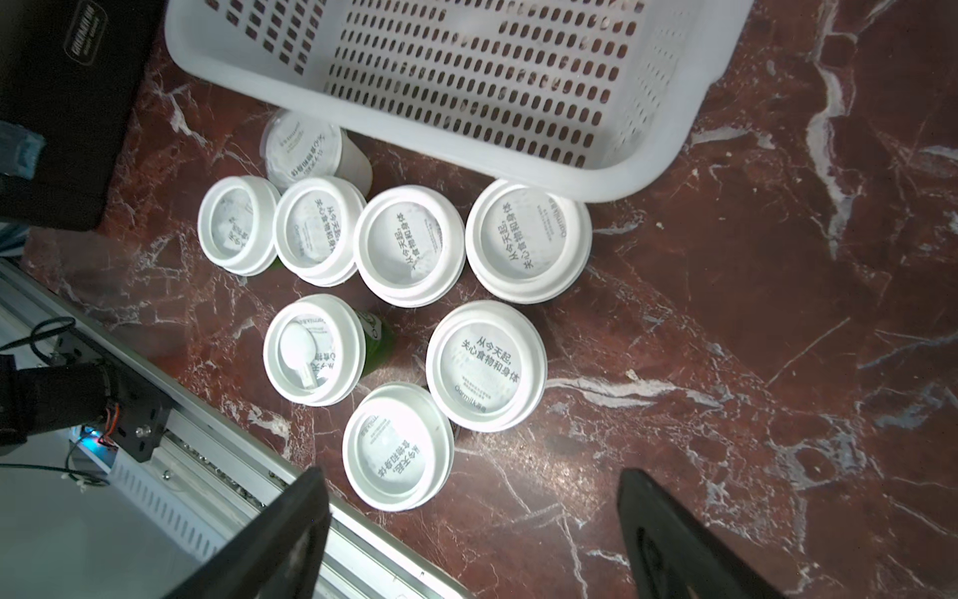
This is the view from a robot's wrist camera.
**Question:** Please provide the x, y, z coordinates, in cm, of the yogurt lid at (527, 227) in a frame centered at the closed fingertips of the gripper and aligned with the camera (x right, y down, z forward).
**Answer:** (3.2, -8.7, 10.2)

